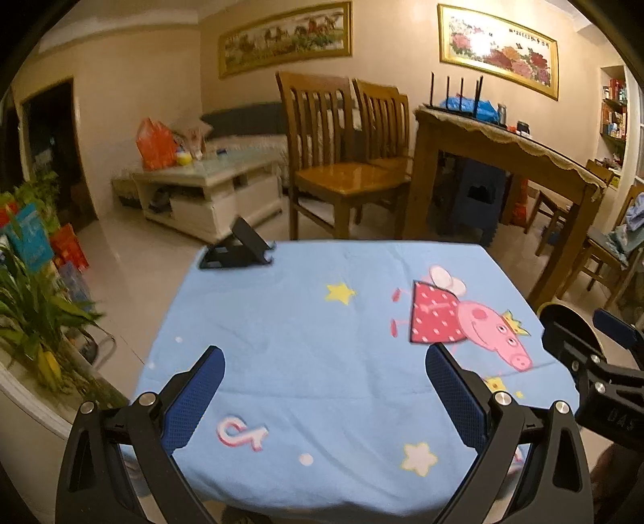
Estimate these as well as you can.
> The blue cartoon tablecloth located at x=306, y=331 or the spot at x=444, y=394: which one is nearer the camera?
Looks like the spot at x=444, y=394.
